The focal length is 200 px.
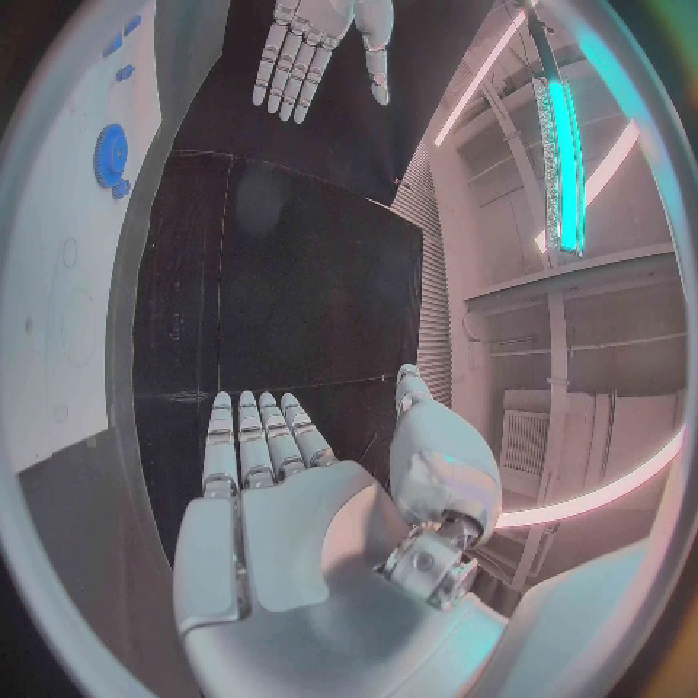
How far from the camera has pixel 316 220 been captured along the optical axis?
0.807 metres

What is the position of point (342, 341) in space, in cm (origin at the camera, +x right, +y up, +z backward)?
(0.0, 2.6, -90.9)

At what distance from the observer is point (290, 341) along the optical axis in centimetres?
80.5

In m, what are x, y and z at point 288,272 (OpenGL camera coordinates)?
(-0.223, 0.251, -0.777)

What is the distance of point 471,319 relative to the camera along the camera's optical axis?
1.477 meters

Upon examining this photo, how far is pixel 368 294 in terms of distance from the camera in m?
0.961

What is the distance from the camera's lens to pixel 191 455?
22.61 inches

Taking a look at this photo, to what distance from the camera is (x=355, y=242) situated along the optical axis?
0.909 metres

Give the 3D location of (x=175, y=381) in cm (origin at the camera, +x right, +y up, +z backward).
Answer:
(-64.2, -10.3, -59.1)

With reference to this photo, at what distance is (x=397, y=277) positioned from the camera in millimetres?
1053

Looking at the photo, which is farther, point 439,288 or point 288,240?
point 439,288

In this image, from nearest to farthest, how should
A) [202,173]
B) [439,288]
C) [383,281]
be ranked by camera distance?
[202,173] → [383,281] → [439,288]

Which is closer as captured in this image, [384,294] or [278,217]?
[278,217]

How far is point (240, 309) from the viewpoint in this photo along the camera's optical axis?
2.333 ft

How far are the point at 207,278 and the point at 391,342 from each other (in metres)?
0.912

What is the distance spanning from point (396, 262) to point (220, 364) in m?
0.966

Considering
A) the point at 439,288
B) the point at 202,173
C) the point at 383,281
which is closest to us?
the point at 202,173

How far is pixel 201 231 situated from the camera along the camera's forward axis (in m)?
0.601

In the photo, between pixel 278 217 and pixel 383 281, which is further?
pixel 383 281

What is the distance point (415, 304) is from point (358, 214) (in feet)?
1.737

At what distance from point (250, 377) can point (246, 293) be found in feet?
0.894

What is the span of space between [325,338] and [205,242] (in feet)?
1.966

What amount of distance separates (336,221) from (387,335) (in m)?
0.529
